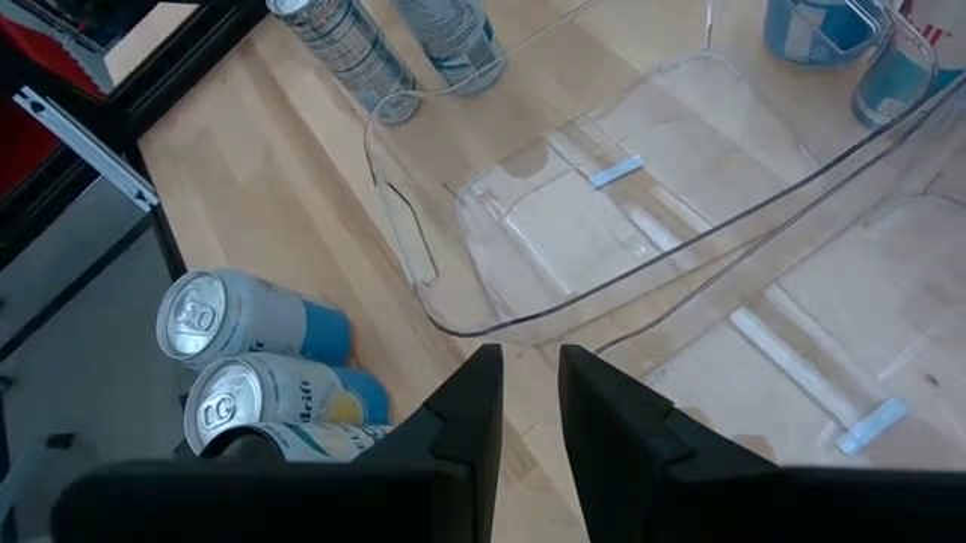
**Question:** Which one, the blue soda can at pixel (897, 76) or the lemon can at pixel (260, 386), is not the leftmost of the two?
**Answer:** the blue soda can

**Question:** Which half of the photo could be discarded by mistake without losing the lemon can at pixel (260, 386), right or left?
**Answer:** right

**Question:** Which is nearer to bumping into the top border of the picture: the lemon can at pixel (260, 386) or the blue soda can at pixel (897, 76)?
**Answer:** the blue soda can

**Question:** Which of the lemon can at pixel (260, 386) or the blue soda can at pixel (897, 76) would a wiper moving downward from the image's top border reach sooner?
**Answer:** the blue soda can

